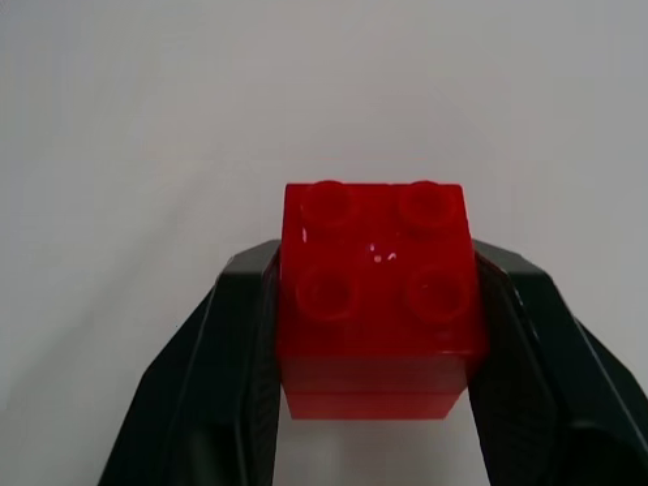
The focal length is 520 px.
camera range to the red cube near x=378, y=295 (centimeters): 8
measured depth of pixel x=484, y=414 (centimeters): 8
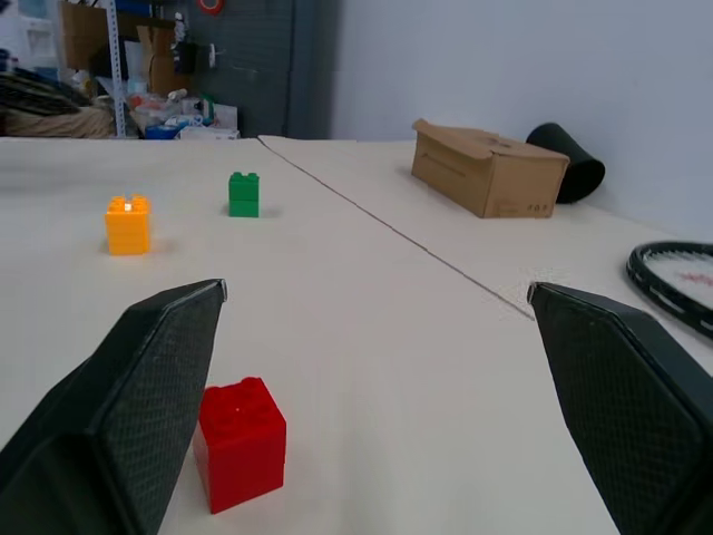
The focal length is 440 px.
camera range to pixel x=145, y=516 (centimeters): 6
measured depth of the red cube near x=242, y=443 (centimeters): 16
